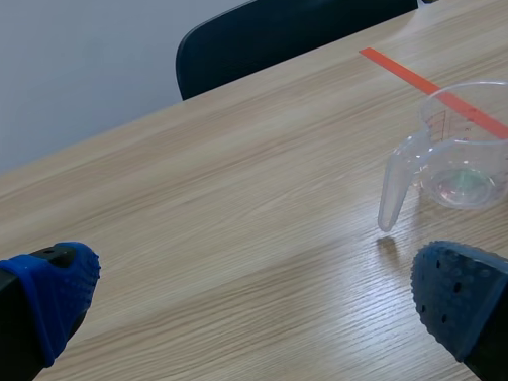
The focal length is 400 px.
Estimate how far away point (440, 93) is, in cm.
36.1
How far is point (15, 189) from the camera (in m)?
0.612
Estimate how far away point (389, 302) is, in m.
0.335
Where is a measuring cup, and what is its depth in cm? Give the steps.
Position in the image: (494, 118)
Endpoints: (444, 89), (472, 207)
Size in pixels = sqrt((472 - 444)**2 + (207 - 89)**2) = 121 px
True size ~ 11.2 cm
Distance = focal length * true size / size in pixels = 400 * 11.2 / 121 = 37.0 cm
